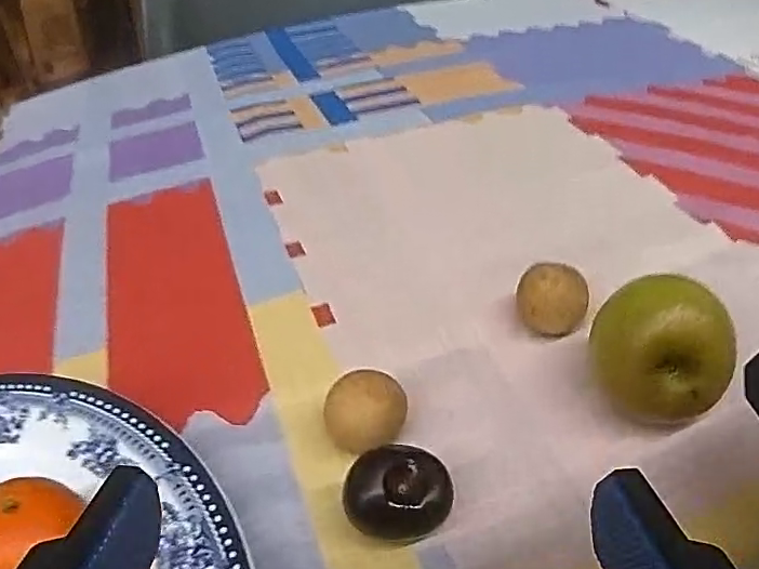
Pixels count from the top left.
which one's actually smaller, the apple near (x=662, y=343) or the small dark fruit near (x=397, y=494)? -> small dark fruit
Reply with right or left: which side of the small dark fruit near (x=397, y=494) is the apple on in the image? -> right
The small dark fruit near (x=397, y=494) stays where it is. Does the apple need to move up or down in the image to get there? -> down
